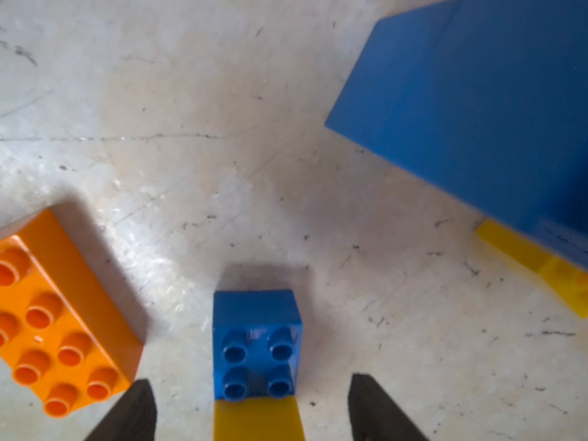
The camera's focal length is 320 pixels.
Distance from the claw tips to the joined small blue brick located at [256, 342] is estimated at 2.2 cm.
